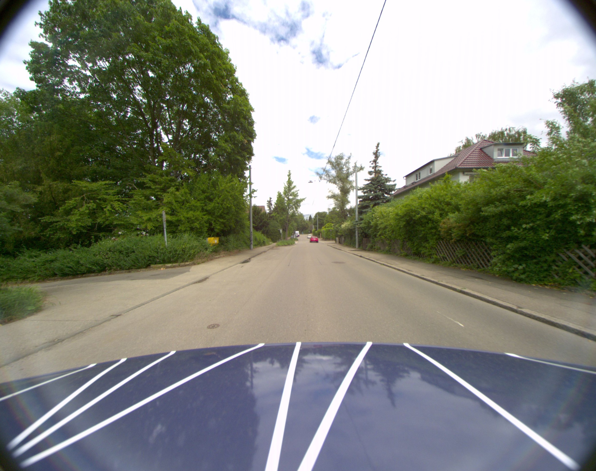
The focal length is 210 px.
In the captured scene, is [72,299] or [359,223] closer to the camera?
[72,299]

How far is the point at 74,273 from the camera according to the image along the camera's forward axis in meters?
10.1

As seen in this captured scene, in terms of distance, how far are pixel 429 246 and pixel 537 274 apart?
16.5 ft

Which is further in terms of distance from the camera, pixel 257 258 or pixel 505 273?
pixel 257 258

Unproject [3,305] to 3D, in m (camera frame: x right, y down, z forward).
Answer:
(-5.62, 1.29, 3.97)

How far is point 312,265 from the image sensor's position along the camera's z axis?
11471mm

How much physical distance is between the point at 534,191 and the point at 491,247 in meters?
2.27

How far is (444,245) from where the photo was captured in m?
9.65

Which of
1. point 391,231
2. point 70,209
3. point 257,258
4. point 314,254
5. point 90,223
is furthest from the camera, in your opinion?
point 314,254

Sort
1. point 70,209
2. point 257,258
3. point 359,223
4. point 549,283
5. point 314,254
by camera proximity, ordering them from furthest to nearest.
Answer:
point 359,223
point 314,254
point 257,258
point 70,209
point 549,283

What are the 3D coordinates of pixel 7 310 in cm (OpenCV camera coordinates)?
(-556, 139, 398)

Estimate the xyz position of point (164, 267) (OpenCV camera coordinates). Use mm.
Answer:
(-6655, 1464, 10384)

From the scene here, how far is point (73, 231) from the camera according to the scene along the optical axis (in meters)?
10.8

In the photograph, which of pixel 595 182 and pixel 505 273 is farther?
pixel 505 273

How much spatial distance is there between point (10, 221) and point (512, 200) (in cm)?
1358

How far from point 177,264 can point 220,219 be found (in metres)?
5.52

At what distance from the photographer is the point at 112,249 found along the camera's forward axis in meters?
10.4

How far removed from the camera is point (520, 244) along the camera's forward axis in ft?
19.8

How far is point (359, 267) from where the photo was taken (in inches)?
422

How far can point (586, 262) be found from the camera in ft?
15.7

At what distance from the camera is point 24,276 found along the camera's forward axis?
10.0m

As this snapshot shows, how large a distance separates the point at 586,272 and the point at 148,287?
1224 cm

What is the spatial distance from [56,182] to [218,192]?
9276 mm
